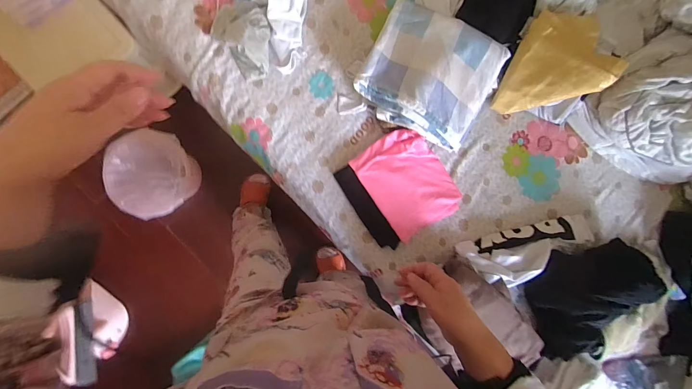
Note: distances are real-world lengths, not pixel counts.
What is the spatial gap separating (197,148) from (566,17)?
1184 mm

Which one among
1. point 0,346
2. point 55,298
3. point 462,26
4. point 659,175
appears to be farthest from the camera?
point 659,175

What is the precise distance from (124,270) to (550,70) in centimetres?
150.8

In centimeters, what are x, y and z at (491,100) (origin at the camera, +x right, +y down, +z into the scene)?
(38.5, -24.8, 90.0)

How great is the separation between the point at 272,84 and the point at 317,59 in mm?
130

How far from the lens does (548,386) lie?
2.760ft

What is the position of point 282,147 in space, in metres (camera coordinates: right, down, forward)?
(-0.159, -0.118, 0.848)

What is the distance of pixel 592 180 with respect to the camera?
0.954m

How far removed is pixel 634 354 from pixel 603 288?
0.336 m

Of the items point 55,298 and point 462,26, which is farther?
point 462,26

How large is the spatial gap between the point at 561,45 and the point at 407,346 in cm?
83.3

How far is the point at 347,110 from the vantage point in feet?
2.825

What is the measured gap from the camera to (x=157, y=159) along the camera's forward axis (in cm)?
115.1

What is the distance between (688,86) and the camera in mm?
786

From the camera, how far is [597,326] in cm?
85.7

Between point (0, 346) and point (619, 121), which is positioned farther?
point (619, 121)

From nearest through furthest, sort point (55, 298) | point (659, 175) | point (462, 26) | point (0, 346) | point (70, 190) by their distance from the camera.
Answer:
point (0, 346) < point (55, 298) < point (462, 26) < point (659, 175) < point (70, 190)

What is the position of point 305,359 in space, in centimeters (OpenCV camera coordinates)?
(-3.8, 15.4, 31.7)

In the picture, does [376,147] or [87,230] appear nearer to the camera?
[87,230]

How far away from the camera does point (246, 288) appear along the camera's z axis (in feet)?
2.164

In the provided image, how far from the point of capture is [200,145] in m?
1.237

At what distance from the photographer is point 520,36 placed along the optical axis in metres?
0.871

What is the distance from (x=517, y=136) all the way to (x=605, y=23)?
1.170 feet
